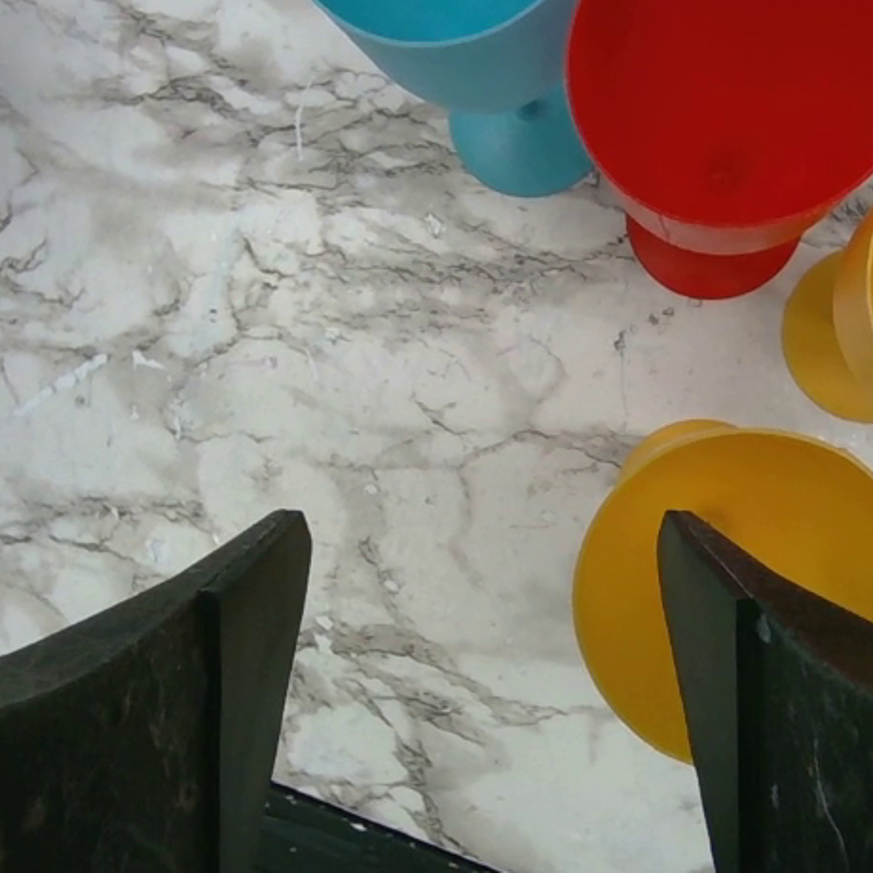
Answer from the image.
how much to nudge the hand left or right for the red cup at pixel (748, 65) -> 2.8 inches to the right.
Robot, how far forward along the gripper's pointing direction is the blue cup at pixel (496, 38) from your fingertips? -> 4.8 inches.
